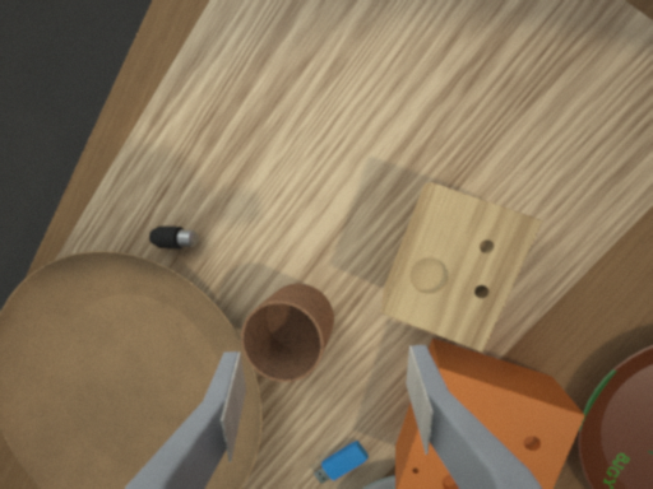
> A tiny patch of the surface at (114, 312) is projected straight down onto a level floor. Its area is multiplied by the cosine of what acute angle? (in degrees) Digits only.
0
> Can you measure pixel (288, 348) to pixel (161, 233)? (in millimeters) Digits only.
142
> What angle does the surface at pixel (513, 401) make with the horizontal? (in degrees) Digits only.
0
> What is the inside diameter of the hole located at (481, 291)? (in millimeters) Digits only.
9
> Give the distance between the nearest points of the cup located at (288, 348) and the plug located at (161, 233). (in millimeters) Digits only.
77
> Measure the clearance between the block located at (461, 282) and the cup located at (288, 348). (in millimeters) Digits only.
45
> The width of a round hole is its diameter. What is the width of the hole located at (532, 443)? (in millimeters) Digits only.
11
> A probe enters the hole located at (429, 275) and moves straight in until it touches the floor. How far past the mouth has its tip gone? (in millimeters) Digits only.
4
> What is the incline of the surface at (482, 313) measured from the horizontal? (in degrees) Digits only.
0
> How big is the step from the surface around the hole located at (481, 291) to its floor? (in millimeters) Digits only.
13
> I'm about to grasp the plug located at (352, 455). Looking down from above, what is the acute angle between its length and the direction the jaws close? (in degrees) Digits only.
37
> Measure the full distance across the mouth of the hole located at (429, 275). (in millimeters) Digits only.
23
